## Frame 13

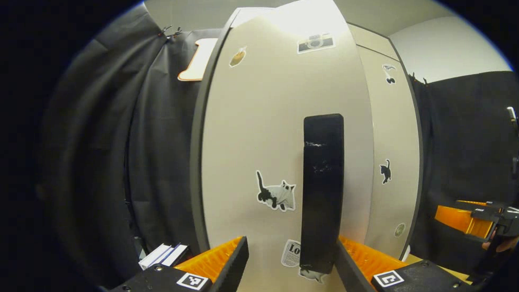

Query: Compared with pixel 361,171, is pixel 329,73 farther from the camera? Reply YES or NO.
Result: YES
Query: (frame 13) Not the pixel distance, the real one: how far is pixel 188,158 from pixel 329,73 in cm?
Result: I'd say 60.7 centimeters.
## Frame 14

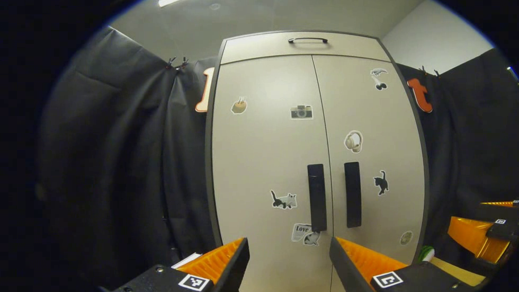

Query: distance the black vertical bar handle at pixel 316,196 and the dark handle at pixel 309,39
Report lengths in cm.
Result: Approximately 48.2 centimeters.
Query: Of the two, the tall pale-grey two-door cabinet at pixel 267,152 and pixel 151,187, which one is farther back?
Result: Pixel 151,187 is deeper.
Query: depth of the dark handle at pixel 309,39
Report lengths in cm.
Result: Its depth is about 39.1 centimeters.
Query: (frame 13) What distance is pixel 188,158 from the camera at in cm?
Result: About 62.6 centimeters.
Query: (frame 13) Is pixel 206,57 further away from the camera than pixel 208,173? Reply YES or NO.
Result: YES
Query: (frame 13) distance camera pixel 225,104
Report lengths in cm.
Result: It's roughly 23.7 centimeters from the lens.
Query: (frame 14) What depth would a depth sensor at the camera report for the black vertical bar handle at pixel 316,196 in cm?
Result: Estimated at 27.1 centimeters.
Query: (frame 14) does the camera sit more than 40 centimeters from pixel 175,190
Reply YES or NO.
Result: YES
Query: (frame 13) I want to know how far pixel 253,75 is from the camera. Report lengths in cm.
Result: I'd estimate 21.1 centimeters.
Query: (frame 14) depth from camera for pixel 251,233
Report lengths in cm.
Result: It's roughly 30.3 centimeters from the lens.
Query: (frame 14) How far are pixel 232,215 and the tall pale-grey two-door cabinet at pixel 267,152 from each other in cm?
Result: It comes to 16.1 centimeters.
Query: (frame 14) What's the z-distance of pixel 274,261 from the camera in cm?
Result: I'd estimate 28.1 centimeters.
